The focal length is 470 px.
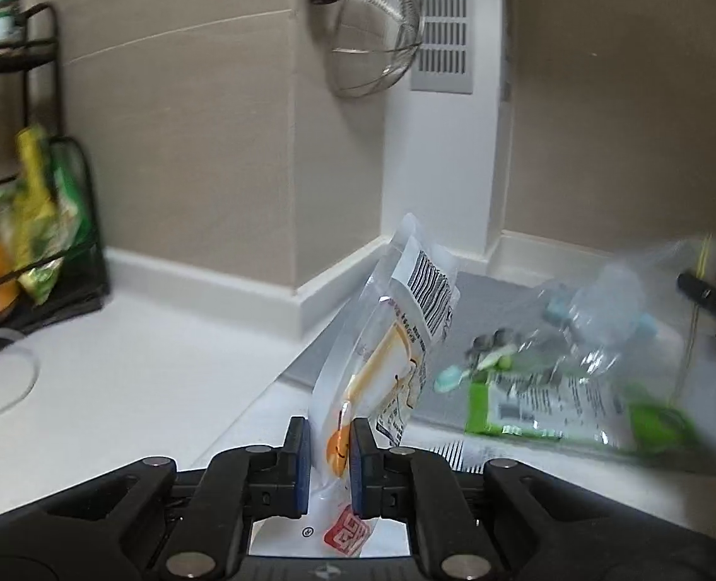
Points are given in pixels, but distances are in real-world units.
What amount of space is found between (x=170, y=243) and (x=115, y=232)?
0.109m

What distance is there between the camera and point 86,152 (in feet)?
1.653

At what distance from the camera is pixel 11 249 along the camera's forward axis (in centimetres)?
45.5

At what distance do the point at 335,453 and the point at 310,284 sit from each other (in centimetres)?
36.8

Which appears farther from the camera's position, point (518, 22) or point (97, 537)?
point (518, 22)

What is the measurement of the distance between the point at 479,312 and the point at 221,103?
36.2 centimetres

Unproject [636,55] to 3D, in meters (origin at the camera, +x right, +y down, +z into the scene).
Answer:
(0.410, -0.349, 0.541)

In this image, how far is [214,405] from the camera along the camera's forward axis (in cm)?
39.1

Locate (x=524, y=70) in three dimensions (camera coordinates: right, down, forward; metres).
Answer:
(0.252, -0.333, 0.626)

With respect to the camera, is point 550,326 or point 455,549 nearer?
point 455,549

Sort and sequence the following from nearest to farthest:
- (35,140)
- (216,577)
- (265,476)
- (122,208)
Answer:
1. (216,577)
2. (265,476)
3. (35,140)
4. (122,208)

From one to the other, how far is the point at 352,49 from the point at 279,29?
9.3 centimetres

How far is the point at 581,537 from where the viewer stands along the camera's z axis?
62mm

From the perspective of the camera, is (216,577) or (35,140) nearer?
(216,577)

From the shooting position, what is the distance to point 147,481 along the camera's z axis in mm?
78

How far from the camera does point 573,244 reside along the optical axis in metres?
0.688

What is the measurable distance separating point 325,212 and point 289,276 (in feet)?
0.276

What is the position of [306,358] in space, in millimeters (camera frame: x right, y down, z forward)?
(-48, 64, 440)

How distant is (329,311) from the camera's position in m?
0.524

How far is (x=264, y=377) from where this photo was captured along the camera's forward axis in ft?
1.415

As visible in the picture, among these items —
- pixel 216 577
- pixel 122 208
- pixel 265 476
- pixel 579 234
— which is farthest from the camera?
pixel 579 234

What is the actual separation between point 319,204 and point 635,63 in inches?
20.29

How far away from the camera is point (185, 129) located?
0.457m
